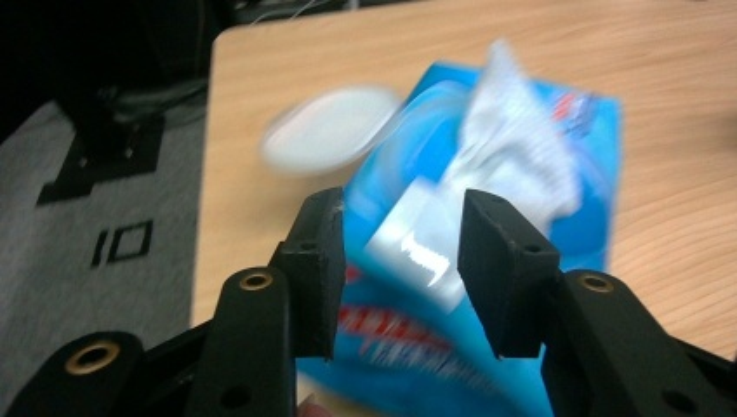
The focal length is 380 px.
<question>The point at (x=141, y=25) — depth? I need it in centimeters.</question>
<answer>115.9 cm</answer>
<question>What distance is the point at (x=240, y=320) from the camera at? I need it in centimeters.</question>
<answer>6.1 cm</answer>
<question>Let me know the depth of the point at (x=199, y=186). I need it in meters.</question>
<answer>1.139 m</answer>
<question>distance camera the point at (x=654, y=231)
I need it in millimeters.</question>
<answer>226 mm</answer>
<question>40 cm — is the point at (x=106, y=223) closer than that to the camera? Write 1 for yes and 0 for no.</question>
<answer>0</answer>
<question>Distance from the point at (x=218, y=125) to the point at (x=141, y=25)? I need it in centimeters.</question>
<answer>113.5 cm</answer>
